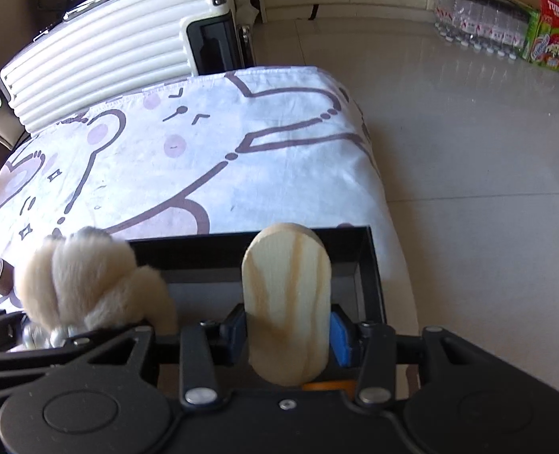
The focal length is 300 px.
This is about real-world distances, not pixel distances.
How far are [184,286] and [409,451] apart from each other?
0.774ft

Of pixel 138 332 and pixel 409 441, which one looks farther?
pixel 138 332

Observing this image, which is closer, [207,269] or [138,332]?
[138,332]

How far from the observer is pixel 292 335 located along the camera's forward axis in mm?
126

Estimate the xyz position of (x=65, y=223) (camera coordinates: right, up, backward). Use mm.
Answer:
(-255, 9, -289)

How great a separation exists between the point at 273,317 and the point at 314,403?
0.234 ft

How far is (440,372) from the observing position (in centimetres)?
6.0

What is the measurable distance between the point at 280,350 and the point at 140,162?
326 millimetres

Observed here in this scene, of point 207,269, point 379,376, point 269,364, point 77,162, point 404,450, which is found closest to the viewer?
point 404,450

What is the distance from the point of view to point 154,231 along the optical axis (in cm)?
28.8

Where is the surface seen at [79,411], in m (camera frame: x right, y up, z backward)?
(-0.043, -0.037, -0.043)

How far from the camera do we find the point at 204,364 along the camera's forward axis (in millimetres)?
69

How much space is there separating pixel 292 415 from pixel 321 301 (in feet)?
0.25

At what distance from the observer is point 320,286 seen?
0.407 ft

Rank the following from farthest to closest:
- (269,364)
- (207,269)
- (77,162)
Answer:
(77,162)
(207,269)
(269,364)

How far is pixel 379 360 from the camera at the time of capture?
7.0 cm

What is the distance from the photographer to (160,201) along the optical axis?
315mm

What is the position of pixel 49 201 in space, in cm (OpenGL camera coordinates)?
(-30.7, 4.0, -30.9)

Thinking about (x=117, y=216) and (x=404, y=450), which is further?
(x=117, y=216)

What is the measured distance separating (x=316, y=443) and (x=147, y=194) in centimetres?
32.9

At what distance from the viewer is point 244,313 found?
125 mm

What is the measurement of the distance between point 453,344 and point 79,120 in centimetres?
57.9

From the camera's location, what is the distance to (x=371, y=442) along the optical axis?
0.137ft
